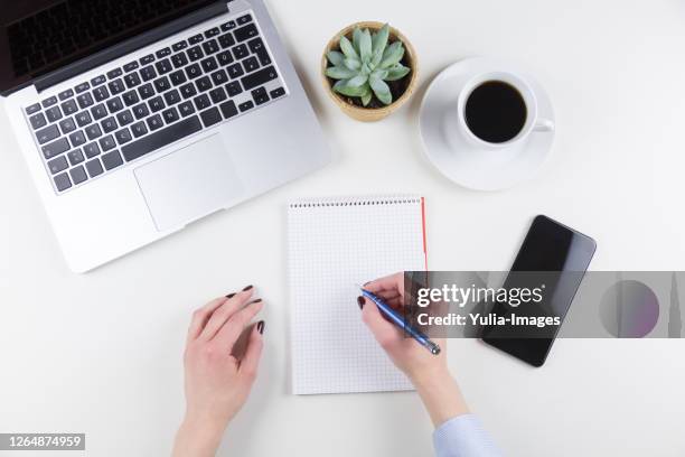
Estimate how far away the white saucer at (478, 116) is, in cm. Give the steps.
Edge pixels: (419, 124), (554, 124)
True size parallel to the image plane ~ 20.3 cm
Apparent size = 554 - 419 = 135 px
Focal length ~ 570 px
Distance from the camera = focal length * true size / apparent size = 570 * 20.3 / 135 = 85.7 cm
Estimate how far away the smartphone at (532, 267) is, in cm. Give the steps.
Edge pixels: (569, 227), (509, 355)
True size parallel to the image plane ~ 21.5 cm
Apparent size = sqrt((569 - 509)**2 + (355 - 227)**2) = 141 px
Distance from the camera = focal length * true size / apparent size = 570 * 21.5 / 141 = 86.9 cm
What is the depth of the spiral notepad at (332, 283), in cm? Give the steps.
Edge pixels: (356, 197), (356, 392)
True size parallel to the image plane ~ 30.0 cm
Apparent size = 392 - 197 = 195 px
Distance from the camera = focal length * true size / apparent size = 570 * 30.0 / 195 = 87.7 cm
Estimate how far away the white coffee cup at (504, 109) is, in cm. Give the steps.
Edge pixels: (455, 123), (553, 123)
True size parallel to the image plane ~ 13.6 cm
Apparent size = 553 - 455 = 98 px
Distance from the camera = focal length * true size / apparent size = 570 * 13.6 / 98 = 79.1 cm
